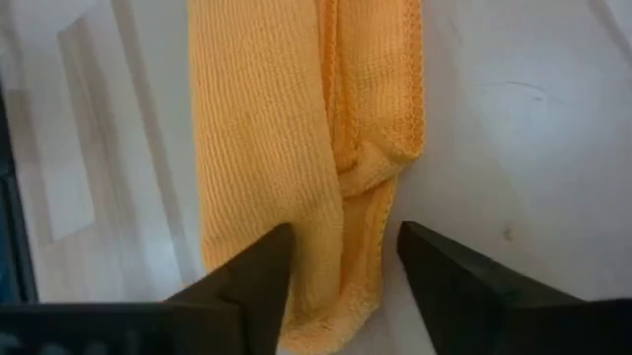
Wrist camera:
front-most of pixel (171, 212), pixel (357, 318) ... Pixel (357, 318)
pixel (115, 177) distance from viewpoint ... 14 centimeters
pixel (436, 74) range from camera ... 10 centimeters
nearer the camera, pixel (491, 67) or pixel (97, 208) ... Pixel (491, 67)
camera range to pixel (540, 86) ... 9 centimeters
pixel (171, 212) to pixel (436, 74) straight line ... 12 centimeters
pixel (97, 208) to pixel (357, 318) straight line ... 13 centimeters
